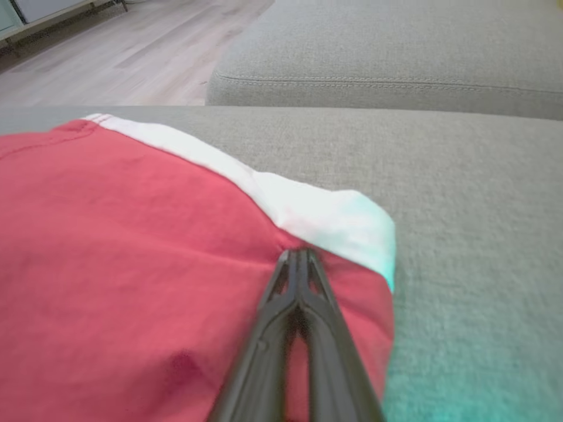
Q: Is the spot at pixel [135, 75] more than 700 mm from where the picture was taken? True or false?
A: True
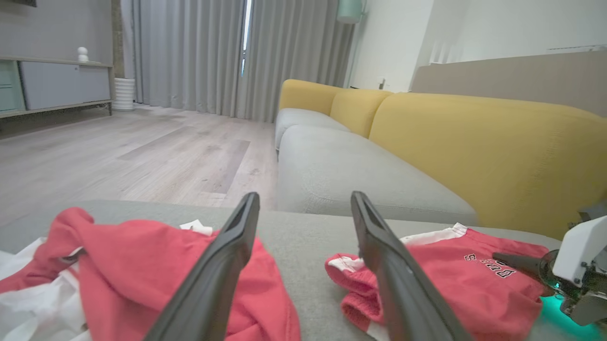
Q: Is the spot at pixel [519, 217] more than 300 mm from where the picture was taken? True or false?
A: True
